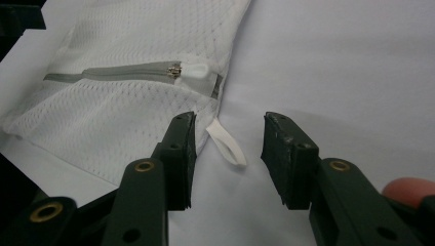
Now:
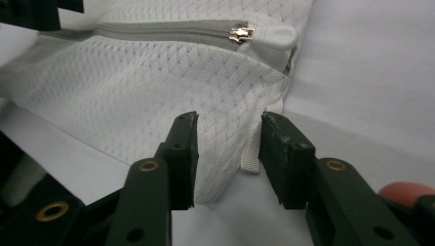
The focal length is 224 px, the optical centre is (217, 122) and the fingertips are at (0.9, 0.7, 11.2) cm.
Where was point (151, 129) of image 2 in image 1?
[121, 150]
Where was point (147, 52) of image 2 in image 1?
[116, 89]
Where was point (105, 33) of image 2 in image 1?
[89, 76]
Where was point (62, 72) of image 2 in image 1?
[57, 109]
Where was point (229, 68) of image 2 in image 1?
[170, 97]
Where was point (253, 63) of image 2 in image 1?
[186, 91]
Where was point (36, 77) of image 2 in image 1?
[38, 115]
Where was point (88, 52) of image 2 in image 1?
[76, 92]
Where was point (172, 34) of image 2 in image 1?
[132, 74]
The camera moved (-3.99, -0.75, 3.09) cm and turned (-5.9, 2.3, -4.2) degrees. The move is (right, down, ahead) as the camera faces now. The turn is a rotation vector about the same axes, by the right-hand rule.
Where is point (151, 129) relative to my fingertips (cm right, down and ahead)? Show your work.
In image 1: (121, 150)
Lens distortion: small
With the camera's turn undone = (121, 150) rotated by (5.9, -2.3, 4.2) degrees = (110, 120)
Shift in x = 110 - 151 = -41 px
Pixels from centre = 110 - 217 = -107 px
Depth = (focal length * move right - pixels from centre * move ahead) / shift = (224 * (-3.99) - (-107) * 3.09) / (-41) = (-893.76 - (-330.63)) / (-41) = -563.13 / (-41) = 13.7 cm
Right of the camera = (x - centre x) * depth / focal length = (151 - 217) * 13.7 / 224 = -4.0 cm
Down from the camera = (y - centre y) * depth / focal length = (129 - 122) * 13.7 / 224 = 0.4 cm
From the fingertips = (right, down, depth) - fingertips = (-4.0, 0.4, 13.7) - (0.9, 0.7, 11.2) = (-4.9, -0.3, 2.5) cm
Between the fingers? no
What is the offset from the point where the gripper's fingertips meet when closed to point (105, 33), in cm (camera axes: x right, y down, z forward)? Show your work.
In image 1: (89, 76)
Lens distortion: small
With the camera's turn undone = (89, 76) rotated by (5.9, -2.3, 4.2) degrees = (78, 40)
Shift in x = 78 - 105 = -27 px
Pixels from centre = 78 - 217 = -139 px
Depth = (focal length * move right - pixels from centre * move ahead) / shift = (224 * (-3.99) - (-139) * 3.09) / (-27) = (-893.76 - (-429.51)) / (-27) = -464.25 / (-27) = 17.2 cm
Right of the camera ≈ -8.7 cm
Down from the camera ≈ -7.0 cm
From the fingertips = (right, down, depth) - fingertips = (-8.7, -7.0, 17.2) - (0.9, 0.7, 11.2) = (-9.6, -7.7, 6.0) cm
Between the fingers? no
